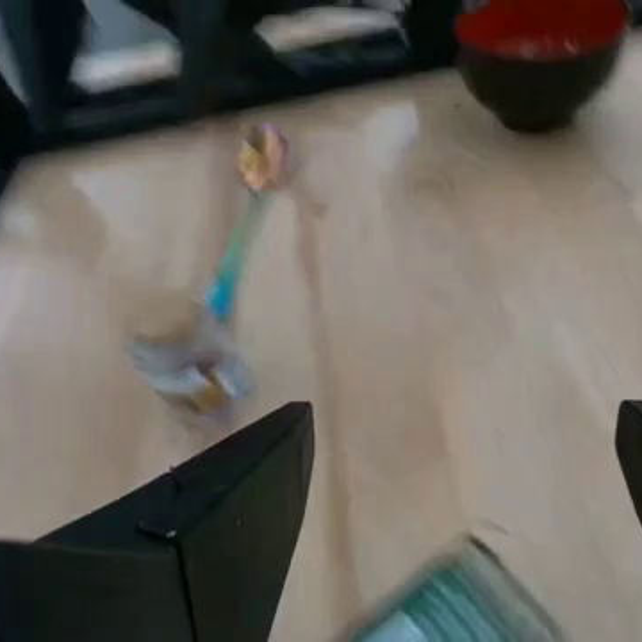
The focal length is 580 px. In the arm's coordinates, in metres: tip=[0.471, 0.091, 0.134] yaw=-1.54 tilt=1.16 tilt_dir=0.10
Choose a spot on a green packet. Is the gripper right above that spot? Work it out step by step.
Green packet: pixel (466, 603)
Going straight down, the gripper lands at: (493, 592)
Gap right in the image ≈ -0.008 m
Gap up in the image ≈ -0.004 m
Image right, in the arm's axes = (cos(yaw), sin(yaw)) = (cos(-1.54), sin(-1.54)) = (0.031, -1.000)
Image up, in the arm's axes = (-sin(yaw), cos(yaw)) = (1.000, 0.031)
Move = gap right × image right + gap up × image up = -0.008 × (0.031, -1.000) + (-0.004) × (1.000, 0.031) = (-0.004, 0.008) m
Target = tip + move = (0.471, 0.091) + (-0.004, 0.008) = (0.467, 0.099) m
Distance to move = √((-0.004)² + 0.008²) = 0.009 m
Lined up (within 0.02 m)? 0.009 < 0.02, so yes
